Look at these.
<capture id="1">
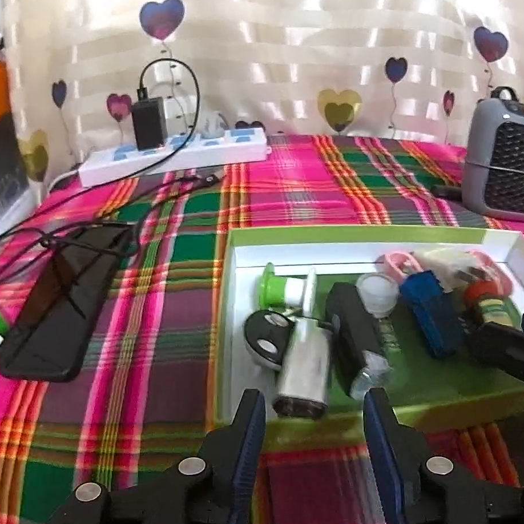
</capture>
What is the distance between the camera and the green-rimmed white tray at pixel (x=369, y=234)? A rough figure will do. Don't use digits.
Two hundred forty-nine millimetres.
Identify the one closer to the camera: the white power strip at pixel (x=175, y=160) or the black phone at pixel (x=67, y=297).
The black phone.
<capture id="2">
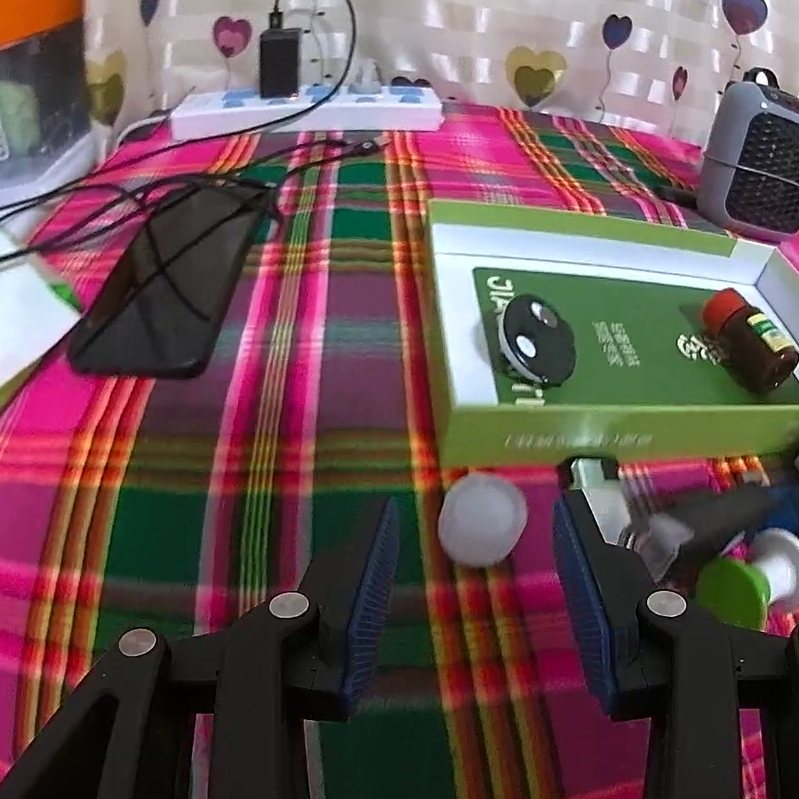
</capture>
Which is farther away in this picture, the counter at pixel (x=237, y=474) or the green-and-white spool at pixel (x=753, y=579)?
The counter.
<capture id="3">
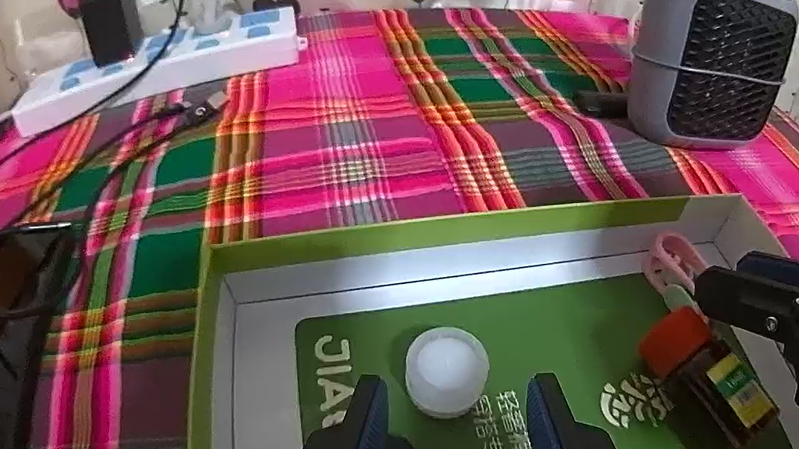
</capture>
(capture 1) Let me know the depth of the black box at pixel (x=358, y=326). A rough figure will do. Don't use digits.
One hundred eighty millimetres.
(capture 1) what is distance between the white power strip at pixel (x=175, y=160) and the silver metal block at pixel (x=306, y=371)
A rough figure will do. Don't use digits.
Three hundred fifty-nine millimetres.
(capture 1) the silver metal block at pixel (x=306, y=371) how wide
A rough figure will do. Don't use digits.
Twenty-two millimetres.
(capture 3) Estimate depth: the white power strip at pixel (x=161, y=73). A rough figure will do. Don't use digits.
Two hundred eighty-five millimetres.
